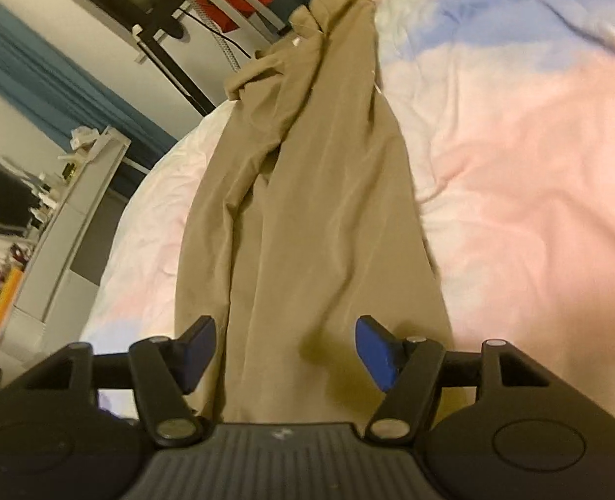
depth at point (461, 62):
11 in
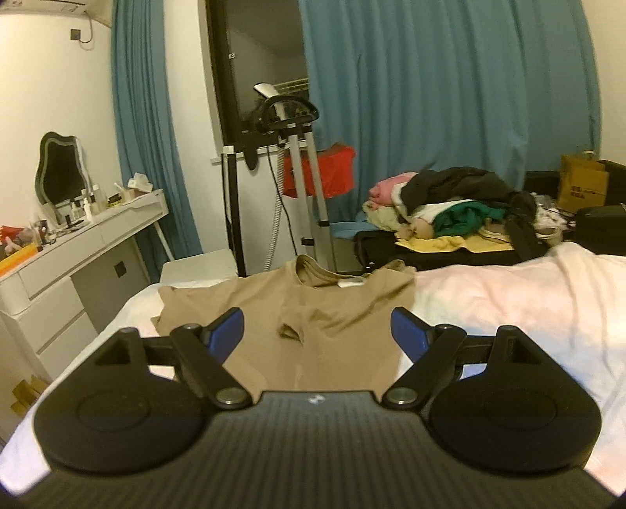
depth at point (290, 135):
37 in
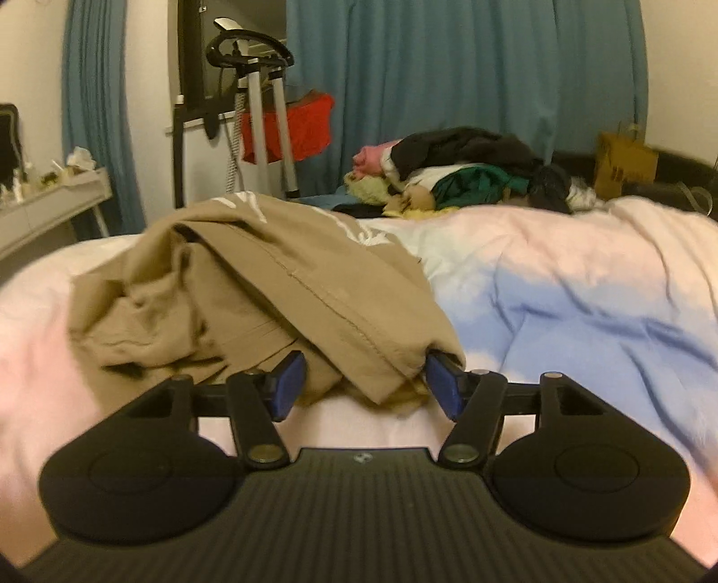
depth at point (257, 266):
6 in
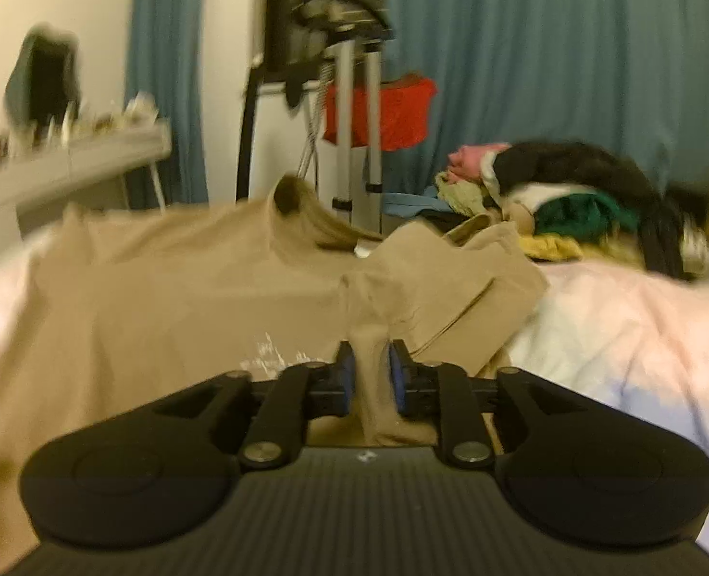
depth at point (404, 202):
41 in
